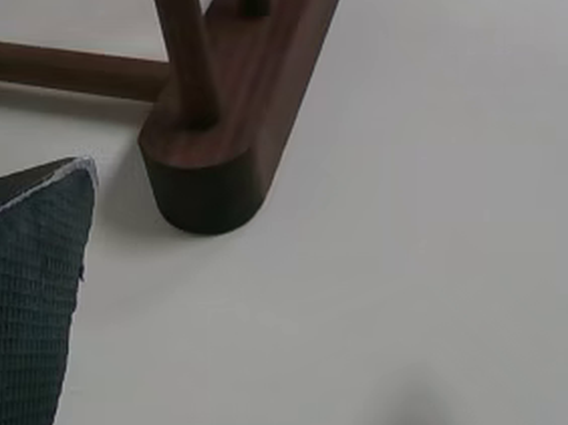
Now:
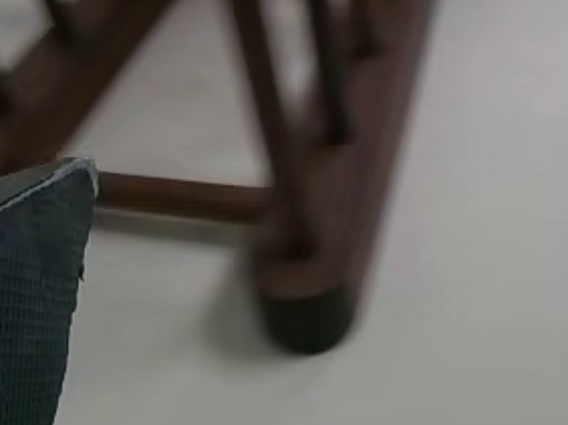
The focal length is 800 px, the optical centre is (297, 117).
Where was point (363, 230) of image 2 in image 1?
[274, 106]
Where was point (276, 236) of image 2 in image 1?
[174, 104]
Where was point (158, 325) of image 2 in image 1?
hidden
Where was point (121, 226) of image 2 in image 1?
[15, 100]
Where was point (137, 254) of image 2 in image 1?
[30, 129]
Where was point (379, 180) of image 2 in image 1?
[295, 58]
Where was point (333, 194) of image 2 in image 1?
[243, 66]
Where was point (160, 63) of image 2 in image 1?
out of view
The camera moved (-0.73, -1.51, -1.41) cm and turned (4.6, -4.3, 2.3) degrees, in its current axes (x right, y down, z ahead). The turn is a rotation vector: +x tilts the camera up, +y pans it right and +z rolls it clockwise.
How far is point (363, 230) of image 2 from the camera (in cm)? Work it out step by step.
In image 1: (274, 106)
Lens distortion: small
With the camera's turn undone = (274, 106) rotated by (-4.6, 4.3, -2.3) degrees = (335, 170)
Shift in y = 170 − 230 = -60 px
Pixels from centre = 170 − 117 = 53 px
Depth = (focal length × move down − pixels from centre × move ahead) ÷ shift = (800 × (-1.51) − 53 × (-1.41)) ÷ (-60) = (-1208 − (-74.73)) ÷ (-60) = -1133.27 ÷ (-60) = 18.9 cm
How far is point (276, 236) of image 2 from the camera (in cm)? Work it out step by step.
In image 1: (174, 104)
Lens distortion: small
With the camera's turn undone = (174, 104) rotated by (-4.6, 4.3, -2.3) degrees = (236, 172)
Shift in y = 172 − 236 = -64 px
Pixels from centre = 172 − 117 = 55 px
Depth = (focal length × move down − pixels from centre × move ahead) ÷ shift = (800 × (-1.51) − 55 × (-1.41)) ÷ (-64) = (-1208 − (-77.55)) ÷ (-64) = -1130.45 ÷ (-64) = 17.7 cm
